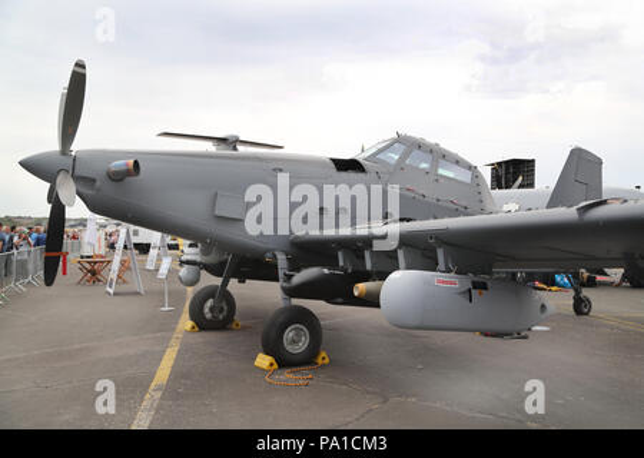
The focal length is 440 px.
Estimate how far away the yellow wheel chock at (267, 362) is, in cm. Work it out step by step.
Endpoints: (255, 358), (278, 367)
Actual size ≈ 27.2 cm
Apparent size = √((278 − 255)² + (367 − 358)²) = 25 px
Distance = focal length × actual size / apparent size = 440 × 27.2 / 25 = 478.7 cm
